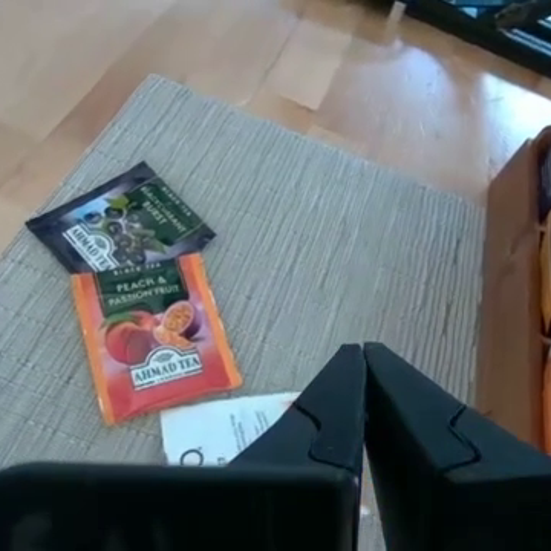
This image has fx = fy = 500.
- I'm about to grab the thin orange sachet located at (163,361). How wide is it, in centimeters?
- ~6.3 centimeters
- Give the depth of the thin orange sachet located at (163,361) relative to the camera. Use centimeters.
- ~23.8 centimeters
